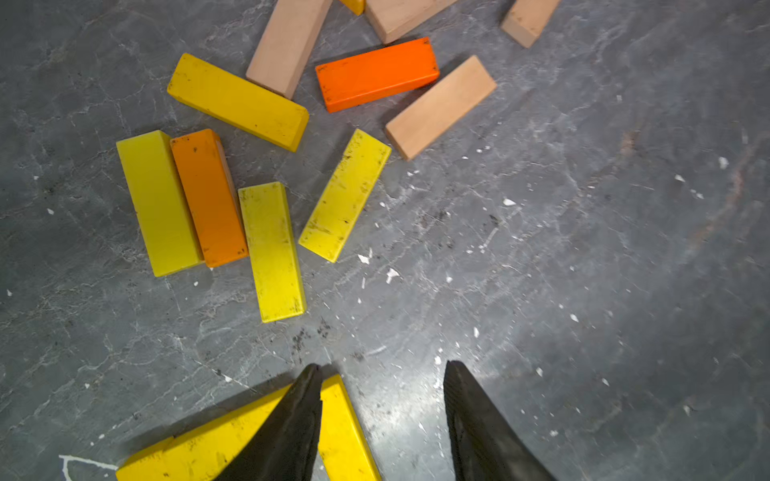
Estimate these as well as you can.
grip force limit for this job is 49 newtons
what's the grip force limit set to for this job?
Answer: it's set to 49 newtons.
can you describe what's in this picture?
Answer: yellow, orange and plain tan blocks are scattered over a dark, scuffed surface, with two black gripper fingers at the bottom edge.
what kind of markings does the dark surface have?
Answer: it has lots of pale specks and scuffs on it.
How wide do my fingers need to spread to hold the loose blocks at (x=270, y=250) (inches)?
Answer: 1.3
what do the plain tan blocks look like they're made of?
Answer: they look like they're made of wood.
